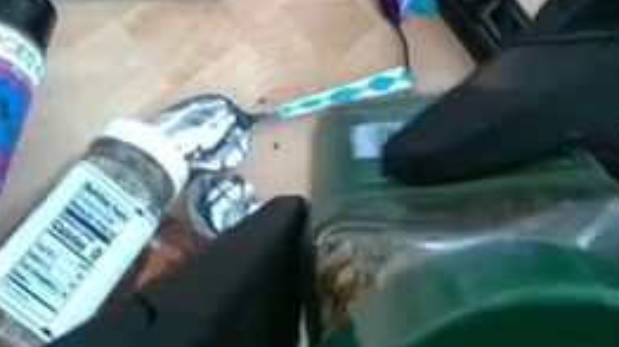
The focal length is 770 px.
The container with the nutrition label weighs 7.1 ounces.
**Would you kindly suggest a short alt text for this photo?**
Black gripper fingers near containers and a spoon

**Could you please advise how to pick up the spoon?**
Please grasp it gently by its patterned handle, taking care not to knock the containers nearby.

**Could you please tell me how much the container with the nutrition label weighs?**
The container with the nutrition label weighs 7.1 ounces.

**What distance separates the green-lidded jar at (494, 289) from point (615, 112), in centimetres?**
It's about 5.2 cm.

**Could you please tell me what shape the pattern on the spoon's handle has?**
Diamond shapes

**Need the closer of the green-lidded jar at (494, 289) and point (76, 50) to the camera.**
The green-lidded jar at (494, 289), it seems.

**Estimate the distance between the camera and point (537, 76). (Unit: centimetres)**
11.1 cm, roughly.

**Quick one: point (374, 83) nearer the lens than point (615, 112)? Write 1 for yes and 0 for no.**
0

